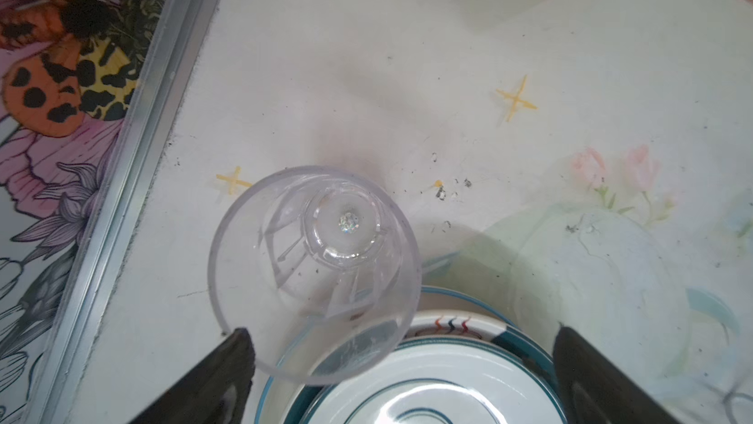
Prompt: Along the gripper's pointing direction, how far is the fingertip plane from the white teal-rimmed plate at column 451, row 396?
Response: Around 0.053m forward.

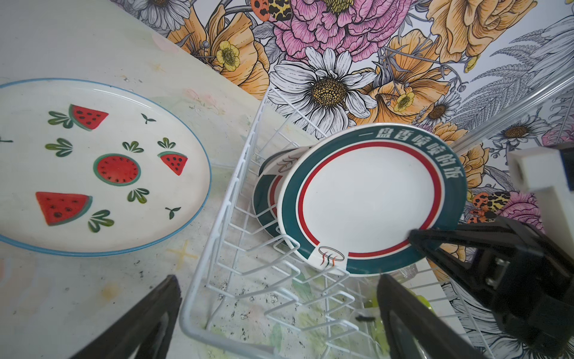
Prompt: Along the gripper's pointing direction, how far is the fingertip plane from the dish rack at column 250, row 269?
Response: Around 0.119m forward.

